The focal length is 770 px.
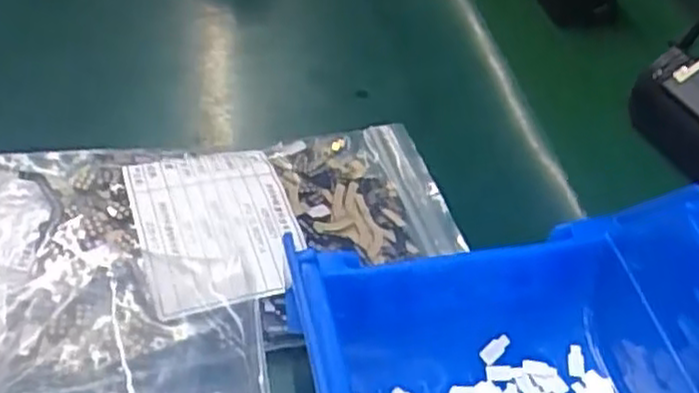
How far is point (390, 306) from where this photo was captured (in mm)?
219

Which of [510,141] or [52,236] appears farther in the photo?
[510,141]

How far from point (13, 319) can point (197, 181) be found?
0.07 meters

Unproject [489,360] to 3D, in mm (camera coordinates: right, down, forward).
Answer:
(43, 50, 234)

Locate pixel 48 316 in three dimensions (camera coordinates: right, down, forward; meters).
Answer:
(-0.088, 0.035, 0.233)

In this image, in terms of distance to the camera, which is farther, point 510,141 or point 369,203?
point 510,141

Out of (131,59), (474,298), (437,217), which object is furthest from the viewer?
(131,59)

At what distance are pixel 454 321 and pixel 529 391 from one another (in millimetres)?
31

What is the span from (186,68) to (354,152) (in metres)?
0.10

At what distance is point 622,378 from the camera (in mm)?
230

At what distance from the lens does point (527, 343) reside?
23.5cm

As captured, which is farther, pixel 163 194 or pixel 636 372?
pixel 163 194

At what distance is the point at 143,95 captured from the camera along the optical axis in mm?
399

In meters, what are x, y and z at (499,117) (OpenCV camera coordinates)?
(0.065, -0.034, 0.329)

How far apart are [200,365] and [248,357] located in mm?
14

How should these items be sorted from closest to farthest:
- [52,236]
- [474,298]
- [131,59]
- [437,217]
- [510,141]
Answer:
[474,298], [52,236], [437,217], [510,141], [131,59]

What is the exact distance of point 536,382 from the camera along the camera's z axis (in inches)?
9.05

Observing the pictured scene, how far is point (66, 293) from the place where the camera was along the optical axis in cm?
23.8

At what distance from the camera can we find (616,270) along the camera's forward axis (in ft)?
0.76

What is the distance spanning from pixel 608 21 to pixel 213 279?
291mm

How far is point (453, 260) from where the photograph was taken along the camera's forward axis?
0.728 ft

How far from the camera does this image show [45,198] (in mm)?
264

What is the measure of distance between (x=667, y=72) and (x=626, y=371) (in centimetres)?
15.9
